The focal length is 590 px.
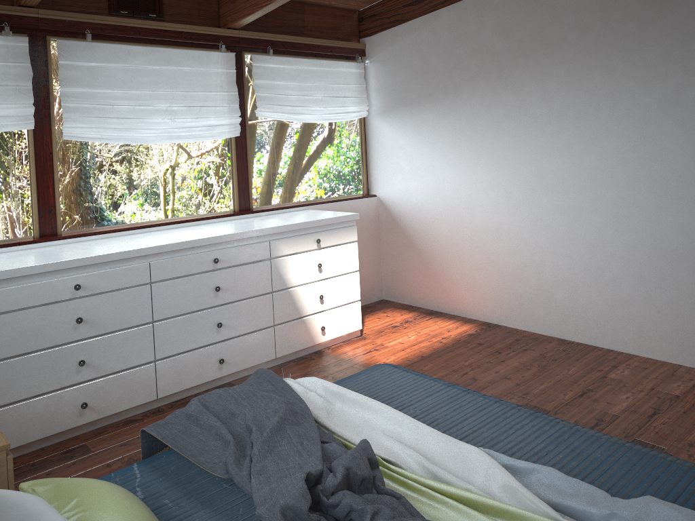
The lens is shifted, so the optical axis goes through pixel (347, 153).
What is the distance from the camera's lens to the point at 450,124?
4.57 metres

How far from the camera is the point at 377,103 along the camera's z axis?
5152mm

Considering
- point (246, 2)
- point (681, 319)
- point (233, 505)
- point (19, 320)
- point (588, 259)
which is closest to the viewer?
point (233, 505)

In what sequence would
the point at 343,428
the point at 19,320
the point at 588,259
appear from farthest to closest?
the point at 588,259
the point at 19,320
the point at 343,428

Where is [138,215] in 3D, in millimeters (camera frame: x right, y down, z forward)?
(-1366, 408, 3875)

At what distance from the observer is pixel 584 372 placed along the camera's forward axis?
340 cm

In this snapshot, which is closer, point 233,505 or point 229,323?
point 233,505

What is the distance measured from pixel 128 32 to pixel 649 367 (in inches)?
148

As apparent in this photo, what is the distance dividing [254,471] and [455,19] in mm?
3560

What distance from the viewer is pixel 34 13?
3422mm

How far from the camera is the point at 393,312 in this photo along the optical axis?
4788 millimetres

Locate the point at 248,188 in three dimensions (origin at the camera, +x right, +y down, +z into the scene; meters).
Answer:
(-0.74, 0.26, 4.44)

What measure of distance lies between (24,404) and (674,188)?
141 inches

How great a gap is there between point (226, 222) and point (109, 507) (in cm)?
263

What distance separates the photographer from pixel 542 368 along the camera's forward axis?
11.4ft

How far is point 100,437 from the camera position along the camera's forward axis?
291 cm

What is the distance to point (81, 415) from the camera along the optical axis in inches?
115

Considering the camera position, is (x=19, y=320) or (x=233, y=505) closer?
(x=233, y=505)

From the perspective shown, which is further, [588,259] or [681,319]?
[588,259]

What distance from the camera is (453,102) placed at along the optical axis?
455cm

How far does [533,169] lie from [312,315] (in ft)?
5.88

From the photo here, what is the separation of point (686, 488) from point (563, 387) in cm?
147

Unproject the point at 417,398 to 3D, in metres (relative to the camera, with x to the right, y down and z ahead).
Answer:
(0.29, 1.02, 2.47)
